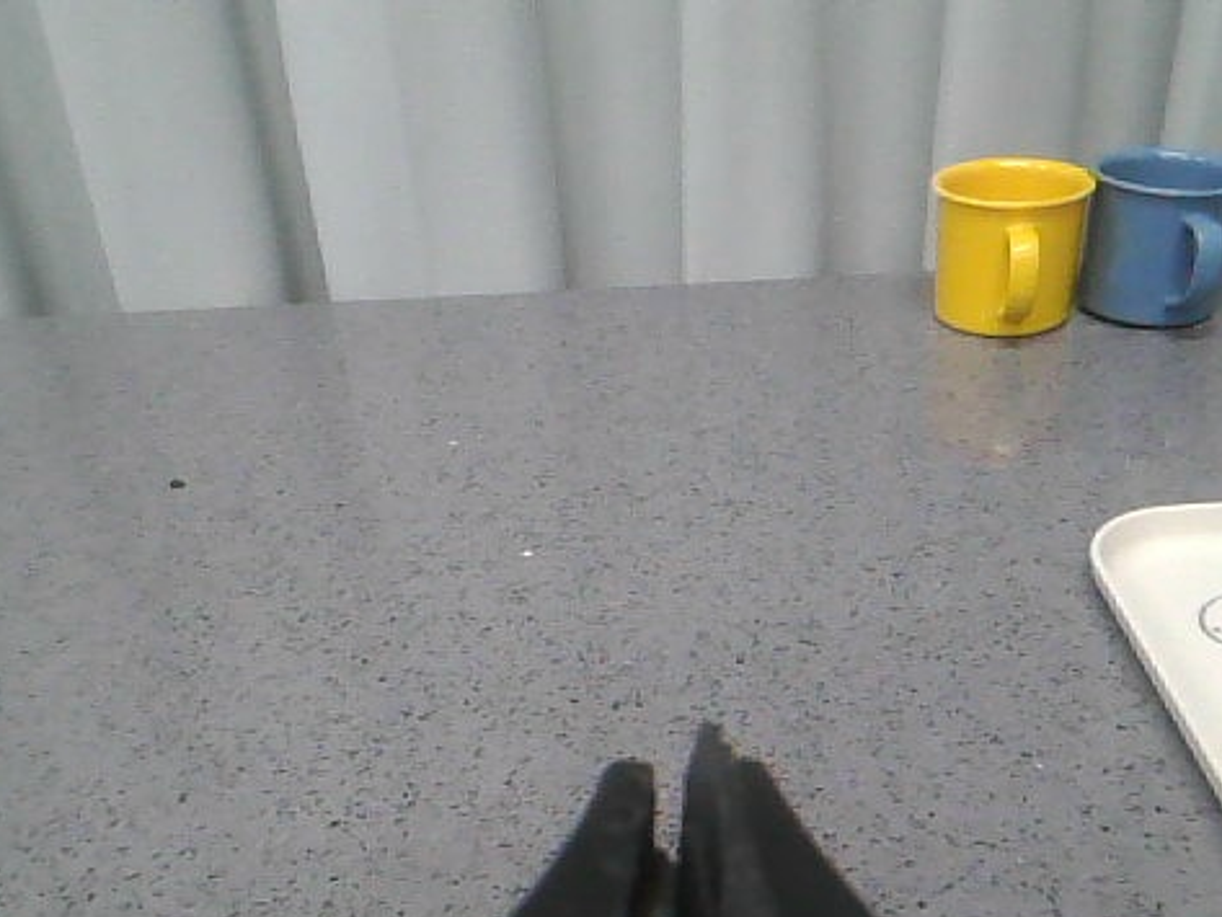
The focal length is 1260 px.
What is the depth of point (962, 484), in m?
0.501
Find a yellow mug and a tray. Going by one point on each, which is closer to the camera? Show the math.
Yellow mug: pixel (1008, 213), depth: about 58.5 cm
Tray: pixel (1220, 592), depth: about 42.4 cm
Comparison: 42.4 < 58.5
Closer to the camera: tray
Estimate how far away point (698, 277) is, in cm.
71.5
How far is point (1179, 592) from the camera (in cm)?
42.6
